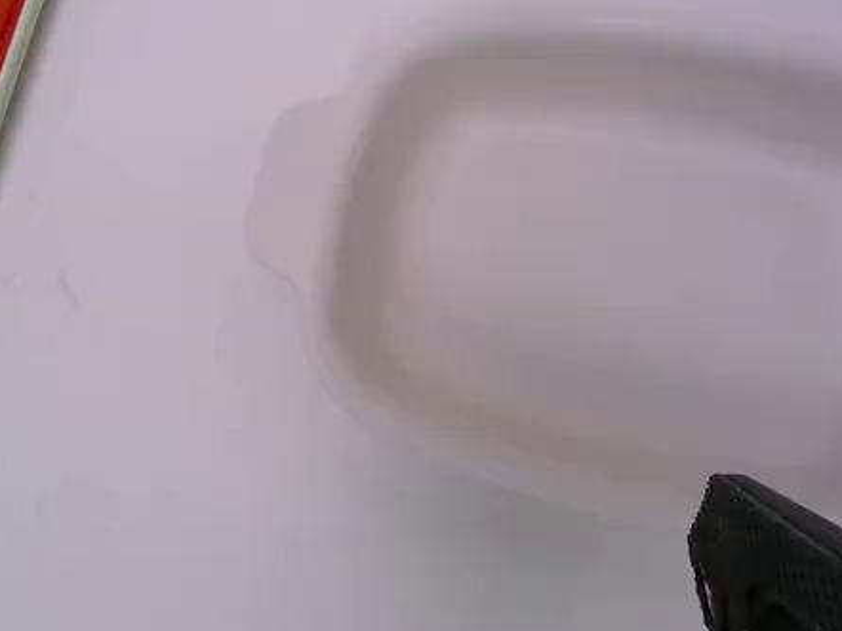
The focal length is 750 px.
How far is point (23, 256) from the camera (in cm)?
29.9
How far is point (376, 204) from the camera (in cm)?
25.7
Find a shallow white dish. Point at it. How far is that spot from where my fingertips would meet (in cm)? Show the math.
Where the fingertips would meet: pixel (341, 524), depth ≈ 9.5 cm
Shallow white dish: pixel (614, 265), depth ≈ 25.4 cm
Ahead = object depth − fingertip depth = 25.4 − 9.5 = 15.9 cm
Right of the fingertips ≈ 9.4 cm
Down from the fingertips ≈ -3.0 cm
Straight-line distance = √(ahead² + right² + down²) = √(15.9² + 9.4² + (-3.0)²) = 18.7 cm
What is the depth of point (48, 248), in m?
0.297
